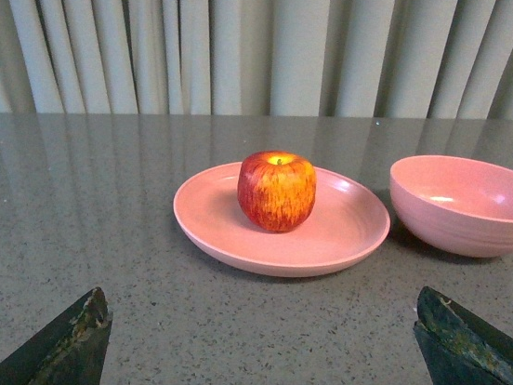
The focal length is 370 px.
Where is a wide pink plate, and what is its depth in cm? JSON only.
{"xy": [347, 225], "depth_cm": 34.9}
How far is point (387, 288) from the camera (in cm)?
28.6
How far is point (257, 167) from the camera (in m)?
0.316
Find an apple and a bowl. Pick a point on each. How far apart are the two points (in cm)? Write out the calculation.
Apple: pixel (276, 185), depth ≈ 30.7 cm
Bowl: pixel (441, 183), depth ≈ 37.6 cm
Difference in the image plane ≈ 18.0 cm
Depth difference = 37.6 − 30.7 = 6.9 cm
Straight-line distance = √(difference in the image plane² + depth difference²) = √(18.0² + 6.9²) = 19.3 cm
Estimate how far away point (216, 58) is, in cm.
66.5
